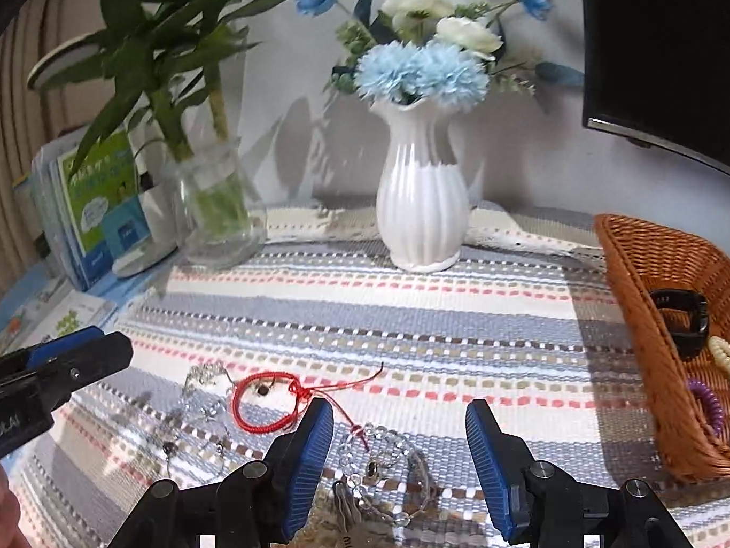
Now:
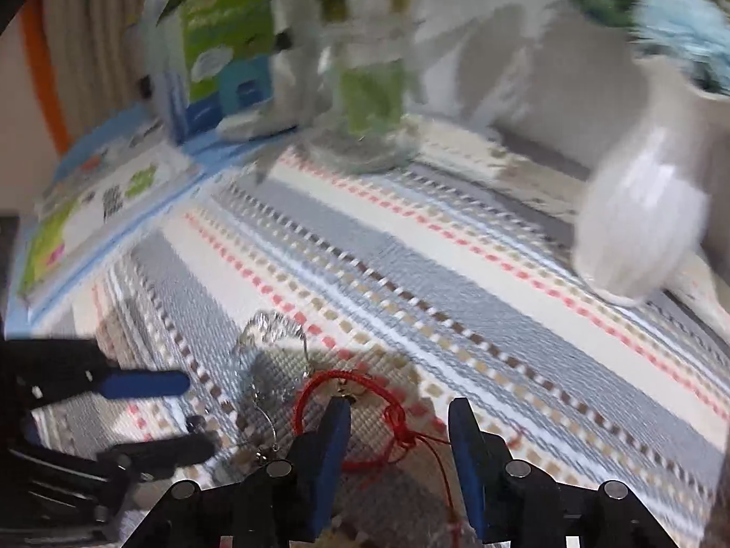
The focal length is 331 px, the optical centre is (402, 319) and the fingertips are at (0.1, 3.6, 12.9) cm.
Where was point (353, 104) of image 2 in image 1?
[211, 218]
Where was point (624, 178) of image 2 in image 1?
[389, 189]
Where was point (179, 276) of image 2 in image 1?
[127, 373]
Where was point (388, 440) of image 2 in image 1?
[294, 401]
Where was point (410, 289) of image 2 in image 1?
[284, 320]
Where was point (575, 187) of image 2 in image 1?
[374, 212]
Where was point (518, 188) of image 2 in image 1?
[341, 233]
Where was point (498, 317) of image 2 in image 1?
[345, 312]
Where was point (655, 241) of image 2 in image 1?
[426, 215]
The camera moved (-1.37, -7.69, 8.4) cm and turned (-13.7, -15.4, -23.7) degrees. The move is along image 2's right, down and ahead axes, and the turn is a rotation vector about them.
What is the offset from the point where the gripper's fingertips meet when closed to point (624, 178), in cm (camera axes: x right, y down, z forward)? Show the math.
Match in image 1: (389, 189)
Lens distortion: too large to triangulate
Estimated depth ≈ 15.4 cm
Right of the camera ≈ 13.5 cm
Down from the camera ≈ -8.6 cm
Offset = (right, down, depth) - fingertips = (13.5, -8.6, 15.4) - (0.1, 3.6, 12.9) = (13.4, -12.2, 2.5) cm
Would closing now pinch that exact spot? no
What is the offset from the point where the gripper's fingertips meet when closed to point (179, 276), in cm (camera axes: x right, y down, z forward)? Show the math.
Match in image 1: (127, 373)
Lens distortion: too large to triangulate
Estimated depth ≈ 21.5 cm
Right of the camera ≈ -17.5 cm
Down from the camera ≈ -3.4 cm
Offset = (right, down, depth) - fingertips = (-17.5, -3.4, 21.5) - (0.1, 3.6, 12.9) = (-17.6, -7.0, 8.6) cm
Would closing now pinch that exact spot? no
